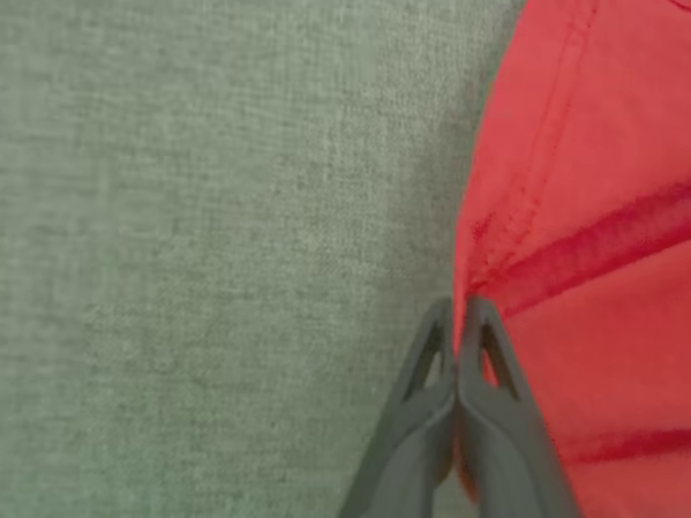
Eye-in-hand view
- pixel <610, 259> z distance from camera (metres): 0.141
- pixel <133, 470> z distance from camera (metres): 0.117
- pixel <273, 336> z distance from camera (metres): 0.124
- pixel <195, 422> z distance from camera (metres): 0.119
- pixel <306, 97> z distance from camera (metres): 0.136
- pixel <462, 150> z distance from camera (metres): 0.139
